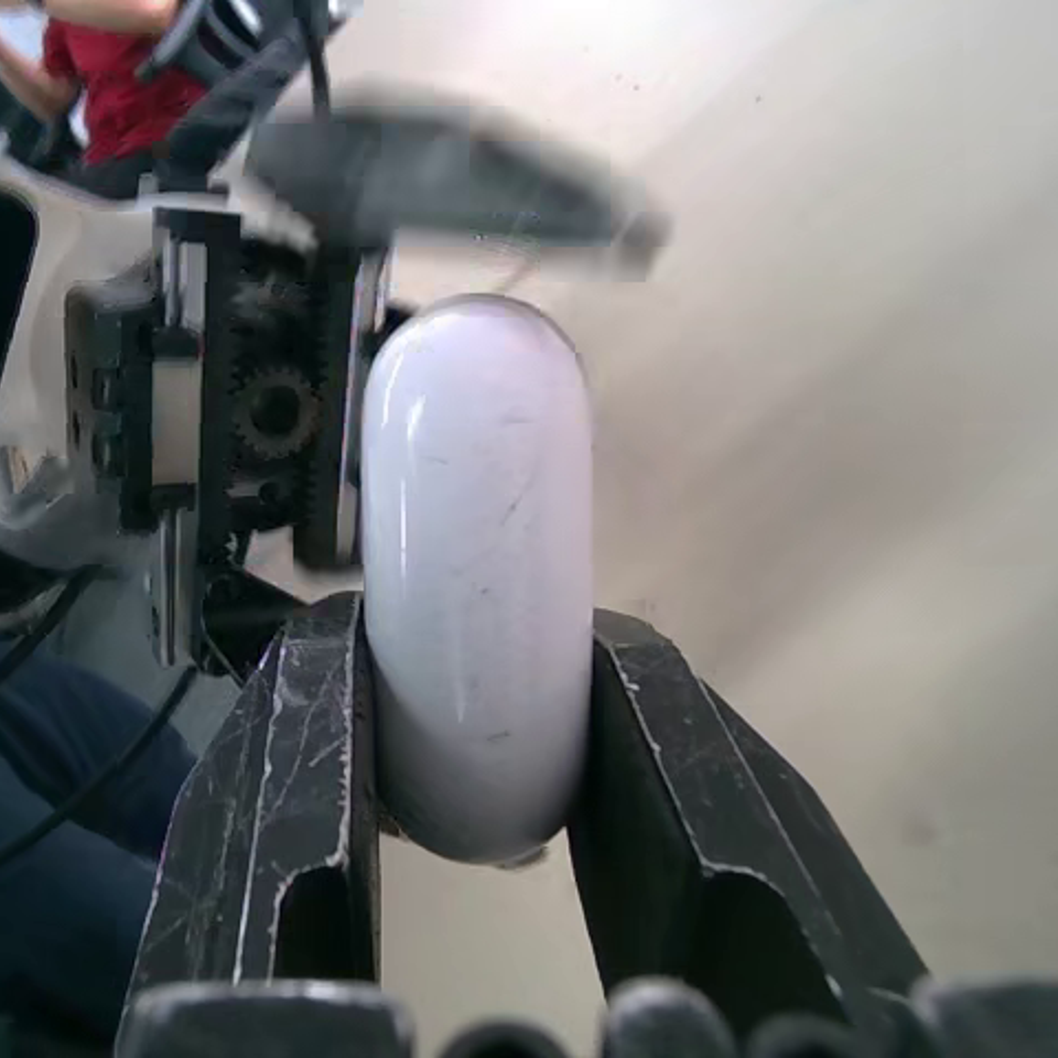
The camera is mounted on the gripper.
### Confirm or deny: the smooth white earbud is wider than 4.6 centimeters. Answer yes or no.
no

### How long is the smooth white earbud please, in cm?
4.9

